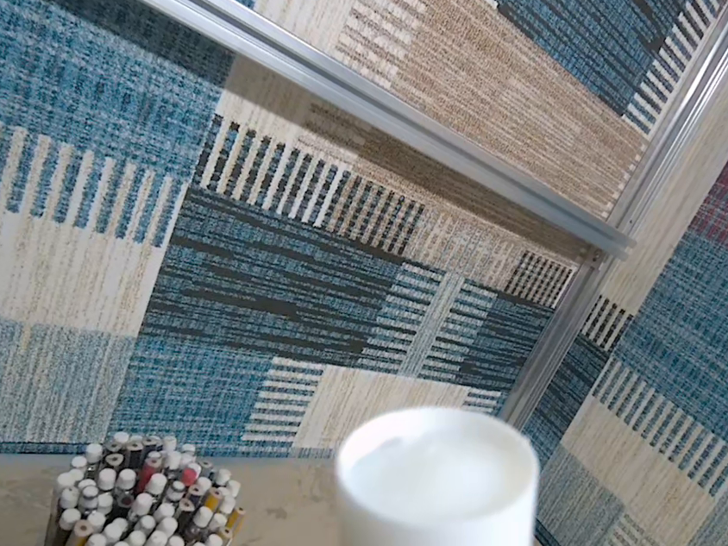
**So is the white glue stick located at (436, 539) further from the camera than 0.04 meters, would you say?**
Yes

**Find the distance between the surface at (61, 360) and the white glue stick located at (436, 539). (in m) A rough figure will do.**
They're about 0.55 meters apart.

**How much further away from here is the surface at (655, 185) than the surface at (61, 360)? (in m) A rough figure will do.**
Something like 0.24 meters.

